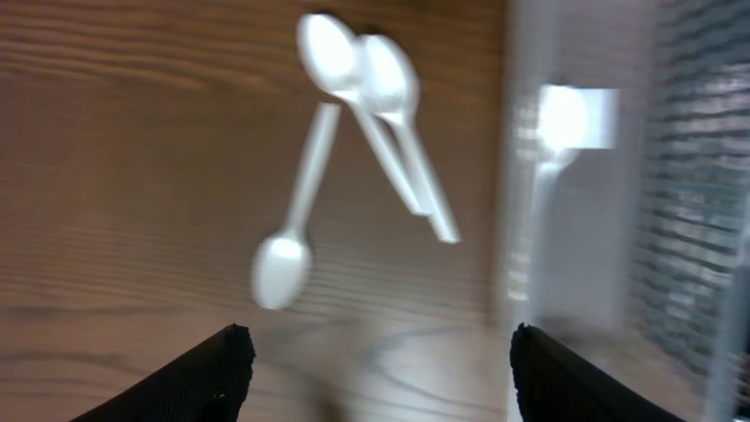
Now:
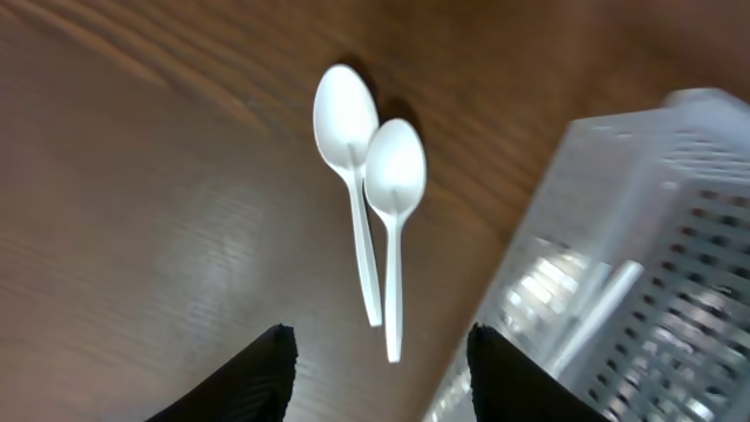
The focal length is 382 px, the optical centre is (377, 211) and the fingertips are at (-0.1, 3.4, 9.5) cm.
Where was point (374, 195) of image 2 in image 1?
[377, 102]
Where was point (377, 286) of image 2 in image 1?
[411, 180]
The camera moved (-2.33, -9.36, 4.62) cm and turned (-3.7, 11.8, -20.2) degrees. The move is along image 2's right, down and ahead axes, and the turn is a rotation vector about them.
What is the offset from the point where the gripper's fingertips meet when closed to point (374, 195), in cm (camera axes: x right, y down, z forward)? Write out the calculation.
Same point in image 1: (377, 102)
Lens distortion: small
Without the rotation = (377, 102) rotated by (3.7, -11.8, 20.2) degrees = (342, 67)
Disparity in y = 67 - 195 = -128 px
Pixels from centre = 67 - 211 = -144 px
Depth = (focal length * move down - pixels from centre * move ahead) / disparity = (382 * (-9.36) - (-144) * 4.62) / (-128) = (-3575.52 - (-665.28)) / (-128) = -2910.24 / (-128) = 22.7 cm
Right of the camera = (x - centre x) * depth / focal length = (374 - 377) * 22.7 / 382 = -0.2 cm
Down from the camera = (y - centre y) * depth / focal length = (195 - 211) * 22.7 / 382 = -1.0 cm
Offset = (right, down, depth) - fingertips = (-0.2, -1.0, 22.7) - (-0.1, 3.4, 9.5) = (-0.1, -4.4, 13.2) cm
Between the fingers? no
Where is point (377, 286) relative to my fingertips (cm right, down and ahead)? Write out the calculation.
Same point in image 1: (411, 180)
Lens distortion: small
Without the rotation = (411, 180) rotated by (3.7, -11.8, 20.2) degrees = (347, 155)
Disparity in y = 155 - 286 = -131 px
Pixels from centre = 155 - 211 = -56 px
Depth = (focal length * move down - pixels from centre * move ahead) / disparity = (382 * (-9.36) - (-56) * 4.62) / (-131) = (-3575.52 - (-258.72)) / (-131) = -3316.8 / (-131) = 25.3 cm
Right of the camera = (x - centre x) * depth / focal length = (377 - 377) * 25.3 / 382 = 0.0 cm
Down from the camera = (y - centre y) * depth / focal length = (286 - 211) * 25.3 / 382 = 5.0 cm
Offset = (right, down, depth) - fingertips = (0.0, 5.0, 25.3) - (-0.1, 3.4, 9.5) = (0.1, 1.6, 15.8) cm
Between the fingers? no
